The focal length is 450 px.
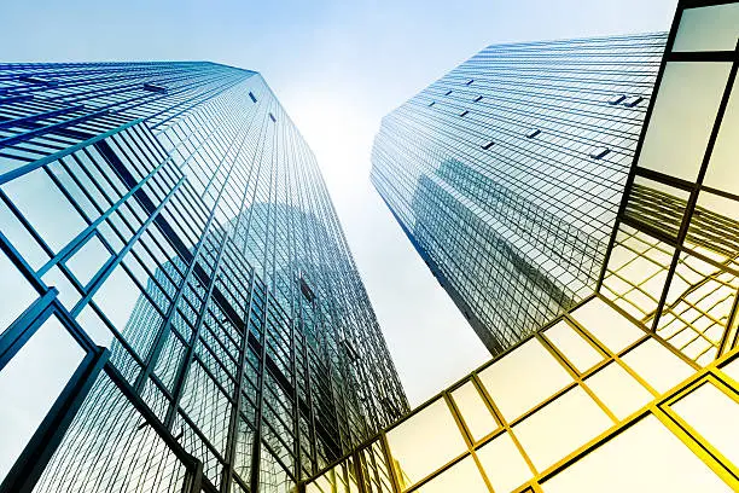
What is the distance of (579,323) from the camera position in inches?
492

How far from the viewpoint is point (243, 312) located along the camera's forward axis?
2558 cm

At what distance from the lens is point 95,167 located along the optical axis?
56.2 ft

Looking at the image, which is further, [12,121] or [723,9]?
[12,121]

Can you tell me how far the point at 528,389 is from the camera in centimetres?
1094

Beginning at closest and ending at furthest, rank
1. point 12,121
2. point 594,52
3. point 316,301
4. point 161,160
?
point 12,121
point 161,160
point 316,301
point 594,52

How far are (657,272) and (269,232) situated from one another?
37.6 metres

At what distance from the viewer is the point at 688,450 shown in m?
6.68

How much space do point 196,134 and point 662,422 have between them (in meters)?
39.2

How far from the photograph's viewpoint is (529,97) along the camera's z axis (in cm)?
7644

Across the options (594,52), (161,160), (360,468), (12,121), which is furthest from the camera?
(594,52)

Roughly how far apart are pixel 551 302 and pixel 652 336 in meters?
37.7

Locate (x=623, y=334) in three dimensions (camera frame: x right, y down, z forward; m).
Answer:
(6.27, 2.16, 11.05)

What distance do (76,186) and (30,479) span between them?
35.0 feet

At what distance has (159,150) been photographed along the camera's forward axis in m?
27.8

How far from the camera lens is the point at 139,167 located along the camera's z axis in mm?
22625

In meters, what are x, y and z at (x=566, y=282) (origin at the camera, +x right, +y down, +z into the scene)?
(18.82, 3.40, 42.72)

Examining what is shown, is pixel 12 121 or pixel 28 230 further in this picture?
pixel 12 121

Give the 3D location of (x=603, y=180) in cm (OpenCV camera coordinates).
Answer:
(2297, -647, 4406)

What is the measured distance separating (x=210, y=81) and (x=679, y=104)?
7092cm

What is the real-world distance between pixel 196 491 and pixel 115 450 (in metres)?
23.9

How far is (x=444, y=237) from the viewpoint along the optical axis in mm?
77500

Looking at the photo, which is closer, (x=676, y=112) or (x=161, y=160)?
(x=676, y=112)
